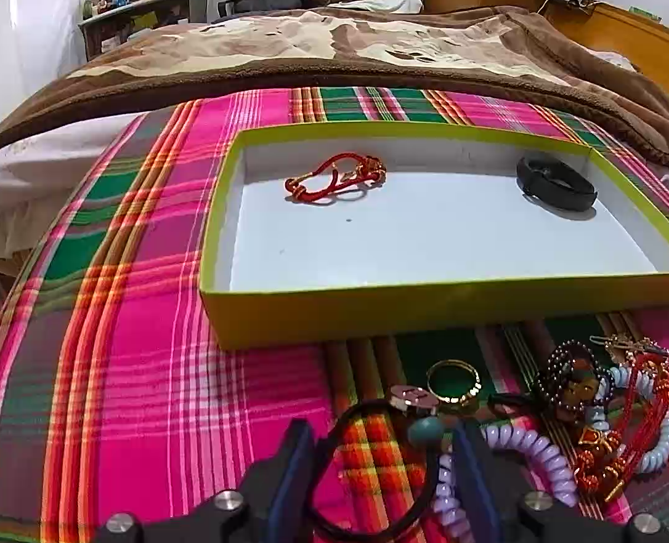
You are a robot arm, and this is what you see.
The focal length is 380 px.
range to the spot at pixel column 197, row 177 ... 252 mm
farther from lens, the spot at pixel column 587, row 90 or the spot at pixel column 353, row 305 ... the spot at pixel column 587, row 90
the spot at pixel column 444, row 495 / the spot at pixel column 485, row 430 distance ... 30 mm
